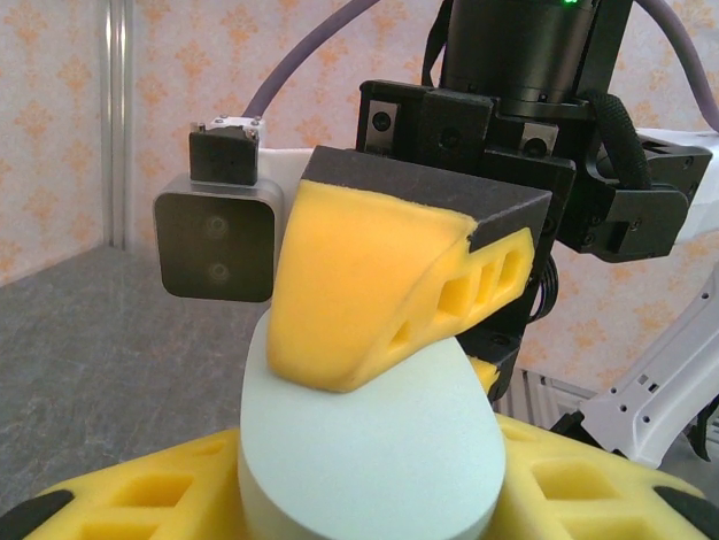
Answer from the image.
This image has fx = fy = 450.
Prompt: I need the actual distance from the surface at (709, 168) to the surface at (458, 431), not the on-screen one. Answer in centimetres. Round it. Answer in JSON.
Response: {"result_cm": 25}

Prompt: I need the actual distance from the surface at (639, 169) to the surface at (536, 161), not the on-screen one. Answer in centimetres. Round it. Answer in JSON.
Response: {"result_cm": 11}

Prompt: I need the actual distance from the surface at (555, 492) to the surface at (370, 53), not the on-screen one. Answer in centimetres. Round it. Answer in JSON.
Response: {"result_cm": 66}

